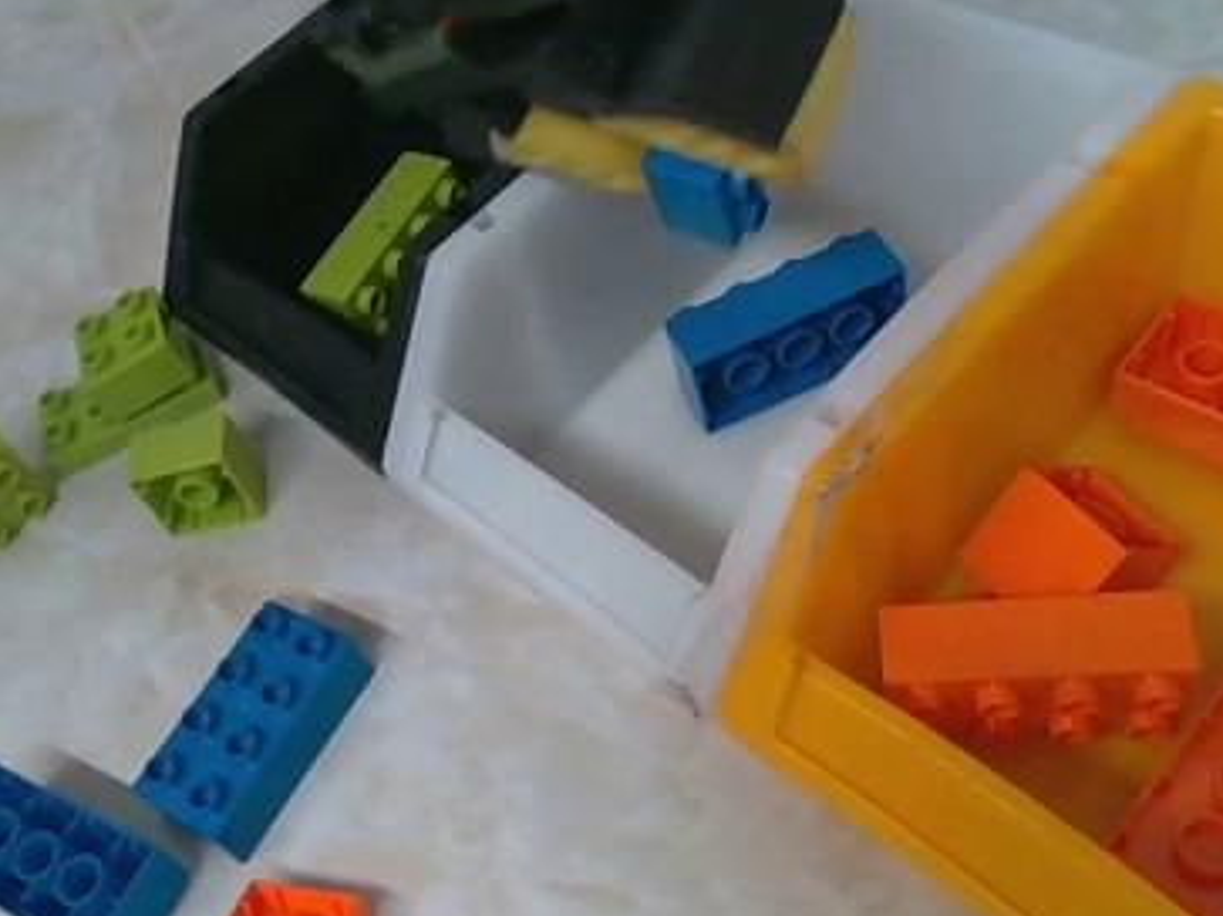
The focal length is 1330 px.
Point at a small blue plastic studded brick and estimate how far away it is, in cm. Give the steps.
Location: (288, 685)
Opposite edges: (188, 826), (323, 624)
Size in the image = sqrt((323 - 188)**2 + (826 - 624)**2) = 243 px
True size ~ 6.2 cm
Distance from the camera = focal length * true size / size in the image = 1330 * 6.2 / 243 = 33.9 cm
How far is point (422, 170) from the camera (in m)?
0.43
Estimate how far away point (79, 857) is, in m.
0.34
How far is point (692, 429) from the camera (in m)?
0.39
